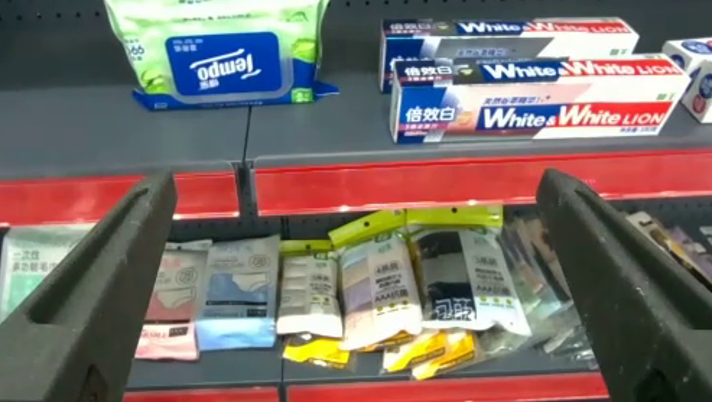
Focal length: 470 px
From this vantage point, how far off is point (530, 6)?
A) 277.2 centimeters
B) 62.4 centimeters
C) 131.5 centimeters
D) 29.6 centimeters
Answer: B
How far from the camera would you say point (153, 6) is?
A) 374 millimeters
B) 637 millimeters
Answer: A
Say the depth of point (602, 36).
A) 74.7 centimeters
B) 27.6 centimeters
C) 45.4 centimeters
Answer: C
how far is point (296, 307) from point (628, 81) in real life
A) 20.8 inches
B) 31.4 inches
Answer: A
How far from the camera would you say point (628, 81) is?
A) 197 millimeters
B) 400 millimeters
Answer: B
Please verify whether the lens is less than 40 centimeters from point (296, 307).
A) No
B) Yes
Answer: A
